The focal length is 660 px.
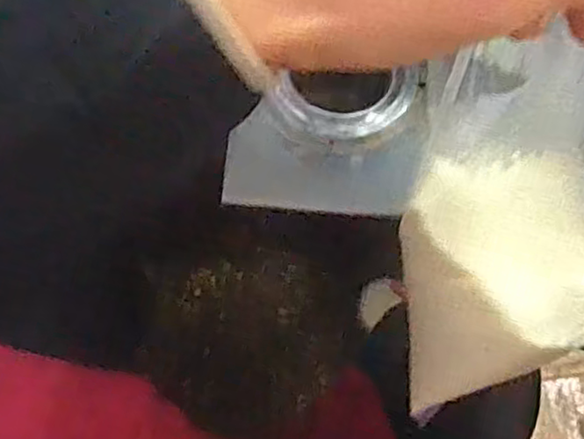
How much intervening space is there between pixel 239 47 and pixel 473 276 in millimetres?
277

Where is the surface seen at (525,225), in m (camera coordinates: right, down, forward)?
(0.143, 0.004, 0.411)

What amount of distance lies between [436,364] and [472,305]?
0.188ft

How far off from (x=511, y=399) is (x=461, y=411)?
0.161 feet

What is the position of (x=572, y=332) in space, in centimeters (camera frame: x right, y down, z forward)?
(16.5, 6.6, 39.7)

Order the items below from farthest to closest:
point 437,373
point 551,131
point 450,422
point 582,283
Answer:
point 450,422 > point 437,373 > point 582,283 > point 551,131

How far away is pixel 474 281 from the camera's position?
0.42 m

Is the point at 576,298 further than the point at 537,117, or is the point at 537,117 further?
the point at 576,298

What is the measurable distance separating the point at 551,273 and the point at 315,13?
0.27 m

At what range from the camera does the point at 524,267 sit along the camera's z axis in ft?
1.35

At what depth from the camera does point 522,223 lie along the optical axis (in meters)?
0.41

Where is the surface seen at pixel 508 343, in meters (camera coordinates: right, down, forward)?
(0.135, 0.078, 0.420)

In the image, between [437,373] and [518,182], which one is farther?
[437,373]

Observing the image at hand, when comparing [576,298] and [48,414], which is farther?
[48,414]

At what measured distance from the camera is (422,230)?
0.43m

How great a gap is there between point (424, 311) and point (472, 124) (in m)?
0.15

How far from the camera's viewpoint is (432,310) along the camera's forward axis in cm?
45.0

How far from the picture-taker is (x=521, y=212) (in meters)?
0.41

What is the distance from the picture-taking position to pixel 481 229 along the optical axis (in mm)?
421

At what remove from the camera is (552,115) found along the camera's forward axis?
0.33m

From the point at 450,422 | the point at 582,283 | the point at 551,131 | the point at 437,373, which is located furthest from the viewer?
the point at 450,422

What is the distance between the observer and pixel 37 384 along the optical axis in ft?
1.63

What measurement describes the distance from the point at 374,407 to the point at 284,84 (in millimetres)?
280
